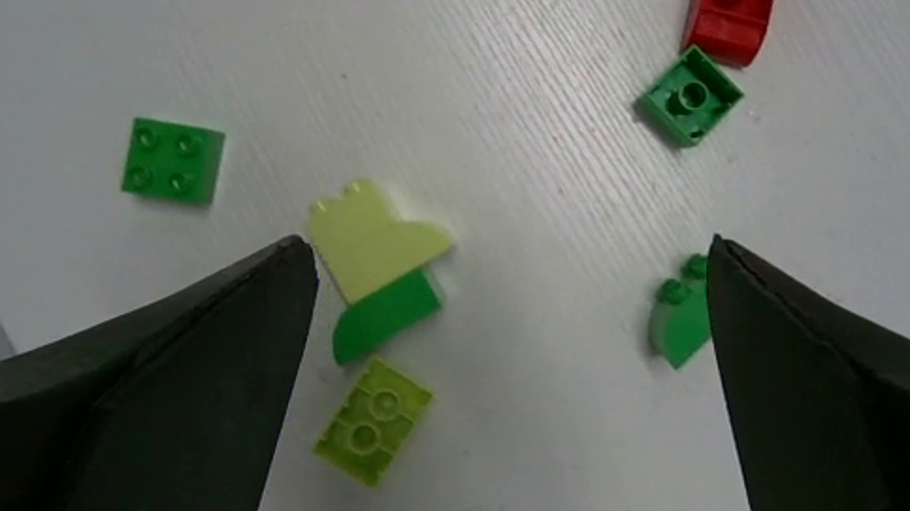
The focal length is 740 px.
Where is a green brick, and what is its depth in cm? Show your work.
Location: (174, 161)
Edges: (165, 199), (180, 125)
Size in the image = sqrt((180 - 165)^2 + (199 - 125)^2) = 76 px
Actual size ≈ 3.1 cm
Depth = focal length * actual size / size in the image = 740 * 3.1 / 76 = 30.2 cm
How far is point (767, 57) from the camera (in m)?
0.345
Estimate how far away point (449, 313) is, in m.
0.328
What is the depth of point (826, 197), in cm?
34.4
